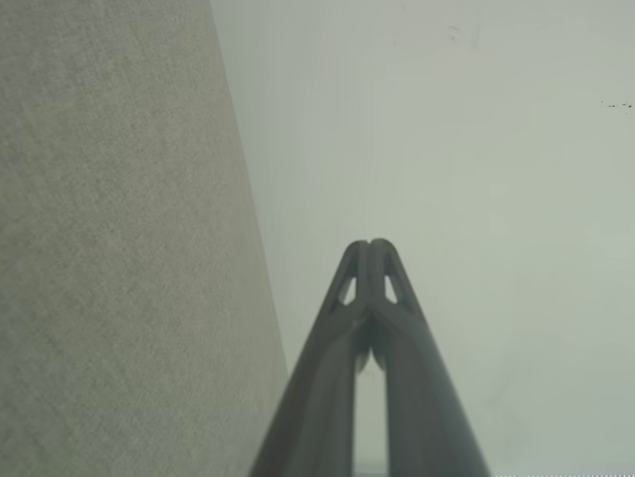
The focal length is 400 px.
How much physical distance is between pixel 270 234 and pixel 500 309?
47.3 cm

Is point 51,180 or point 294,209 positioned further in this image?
point 294,209

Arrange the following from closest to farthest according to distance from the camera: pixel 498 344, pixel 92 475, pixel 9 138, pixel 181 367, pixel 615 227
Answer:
pixel 9 138
pixel 92 475
pixel 181 367
pixel 615 227
pixel 498 344

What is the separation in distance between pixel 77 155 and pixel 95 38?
0.059 metres

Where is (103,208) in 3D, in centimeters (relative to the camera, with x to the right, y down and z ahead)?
(-10.5, -1.5, 21.0)

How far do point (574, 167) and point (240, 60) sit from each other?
0.522 m

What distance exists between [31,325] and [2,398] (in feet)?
0.092

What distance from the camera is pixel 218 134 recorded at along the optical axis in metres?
0.333

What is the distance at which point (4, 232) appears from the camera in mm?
162

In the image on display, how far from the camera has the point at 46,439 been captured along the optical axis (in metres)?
0.183

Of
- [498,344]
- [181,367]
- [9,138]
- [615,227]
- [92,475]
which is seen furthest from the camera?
[498,344]

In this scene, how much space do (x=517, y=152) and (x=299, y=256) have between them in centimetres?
41.5

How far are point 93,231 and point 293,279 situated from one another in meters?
0.580

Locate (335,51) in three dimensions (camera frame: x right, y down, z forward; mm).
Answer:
(22, -250, 519)

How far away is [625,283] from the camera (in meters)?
0.658

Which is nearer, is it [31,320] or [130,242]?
[31,320]

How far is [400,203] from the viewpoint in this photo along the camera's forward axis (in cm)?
64.1

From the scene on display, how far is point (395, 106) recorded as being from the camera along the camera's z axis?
1.800 feet

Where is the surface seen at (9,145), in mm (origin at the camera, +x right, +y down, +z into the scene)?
(-116, -35, 162)

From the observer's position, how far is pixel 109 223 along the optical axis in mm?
216

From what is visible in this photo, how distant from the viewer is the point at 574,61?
0.469m

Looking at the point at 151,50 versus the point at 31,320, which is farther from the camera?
the point at 151,50

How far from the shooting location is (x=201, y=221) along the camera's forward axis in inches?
12.05
